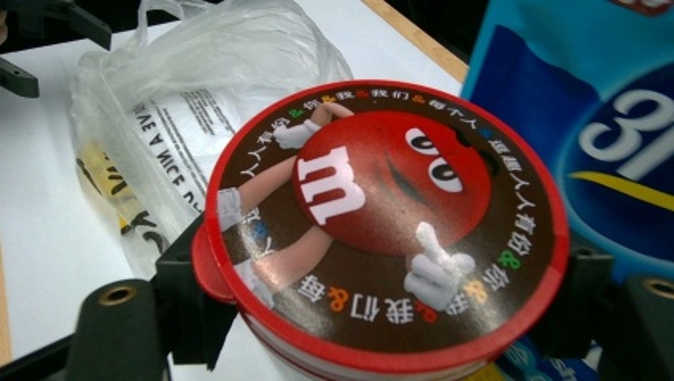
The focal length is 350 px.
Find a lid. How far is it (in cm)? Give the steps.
Position in the image: (390, 248)
Edge pixels: (210, 182), (563, 270)
Size in pixels = sqrt((563 - 210)^2 + (270 - 182)^2) = 364 px
Physical size: about 7.0 cm
Depth = focal length * physical size / size in pixels = 350 * 7.0 / 364 = 6.7 cm
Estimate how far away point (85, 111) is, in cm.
31.7
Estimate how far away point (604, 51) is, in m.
0.110
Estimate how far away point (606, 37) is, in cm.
10.8
